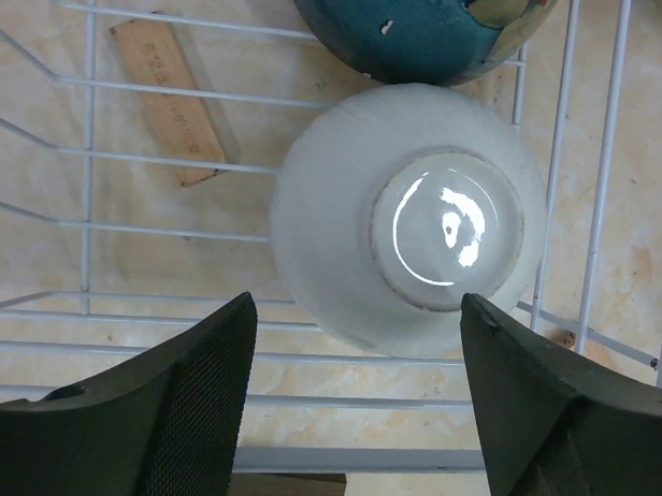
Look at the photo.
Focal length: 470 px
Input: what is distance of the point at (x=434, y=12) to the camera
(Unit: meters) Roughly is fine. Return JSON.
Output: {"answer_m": 0.16}
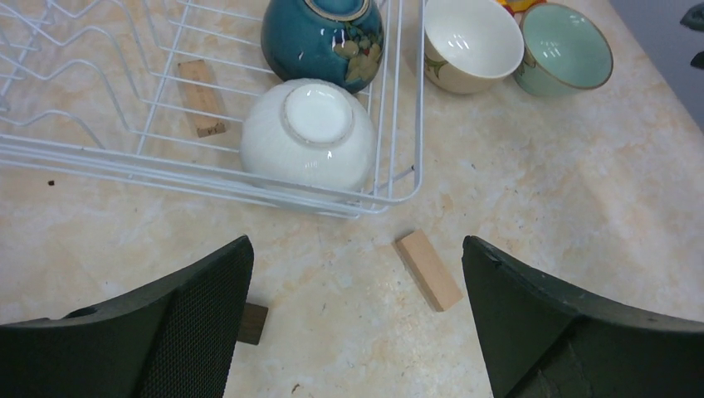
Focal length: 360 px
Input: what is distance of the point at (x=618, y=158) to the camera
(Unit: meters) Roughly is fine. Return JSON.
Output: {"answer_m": 0.45}
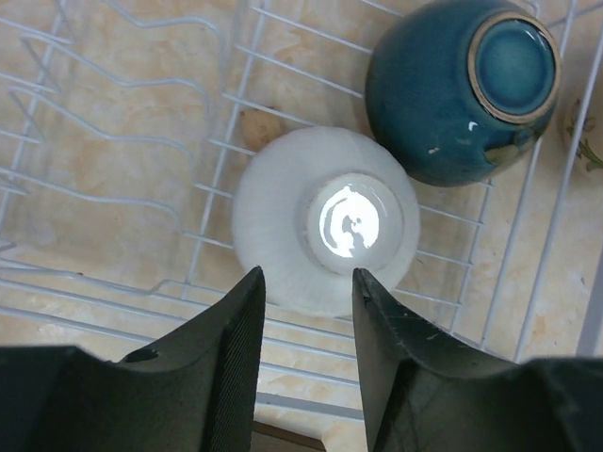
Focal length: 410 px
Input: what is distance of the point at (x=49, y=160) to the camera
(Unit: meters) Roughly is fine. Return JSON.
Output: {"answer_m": 0.26}
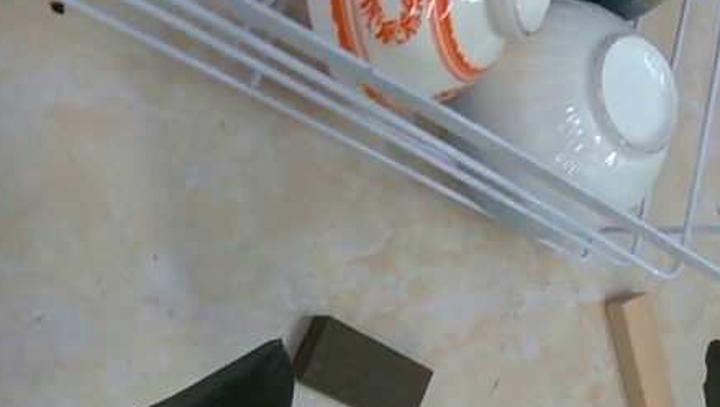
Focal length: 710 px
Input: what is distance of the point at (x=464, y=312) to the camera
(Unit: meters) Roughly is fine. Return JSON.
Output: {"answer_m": 0.35}
